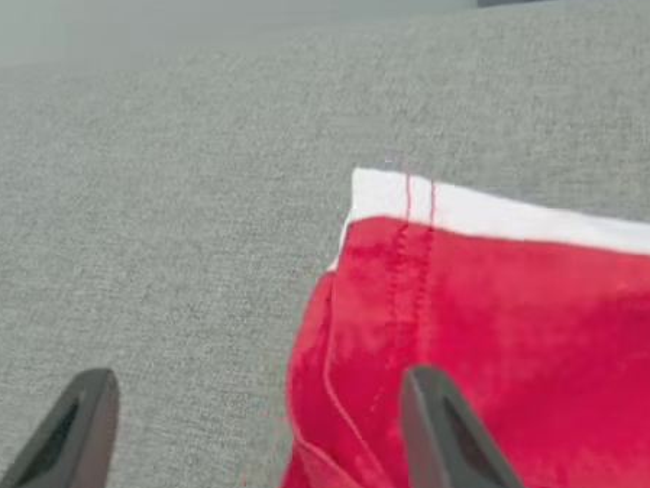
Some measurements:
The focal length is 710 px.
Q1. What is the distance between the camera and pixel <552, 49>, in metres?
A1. Approximately 0.271 metres

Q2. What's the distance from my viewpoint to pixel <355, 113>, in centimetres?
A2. Approximately 27.5 centimetres

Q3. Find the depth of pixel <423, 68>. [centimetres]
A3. Approximately 28.4 centimetres

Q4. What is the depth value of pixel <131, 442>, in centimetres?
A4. Approximately 19.9 centimetres

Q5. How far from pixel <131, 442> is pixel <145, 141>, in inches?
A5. Approximately 5.7 inches

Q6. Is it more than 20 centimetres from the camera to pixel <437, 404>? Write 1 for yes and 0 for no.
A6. 0

